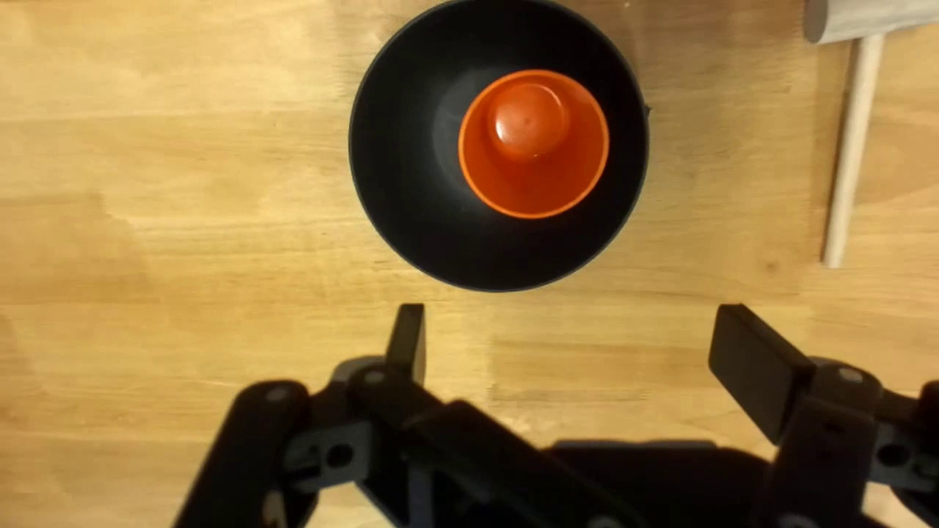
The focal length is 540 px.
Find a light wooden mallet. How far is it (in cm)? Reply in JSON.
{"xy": [855, 147], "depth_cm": 34.9}
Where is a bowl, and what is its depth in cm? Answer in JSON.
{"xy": [407, 169], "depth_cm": 36.8}
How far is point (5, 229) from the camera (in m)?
0.46
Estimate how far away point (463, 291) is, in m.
0.44
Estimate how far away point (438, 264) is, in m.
0.35
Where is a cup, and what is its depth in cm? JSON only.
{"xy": [534, 180], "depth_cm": 35.3}
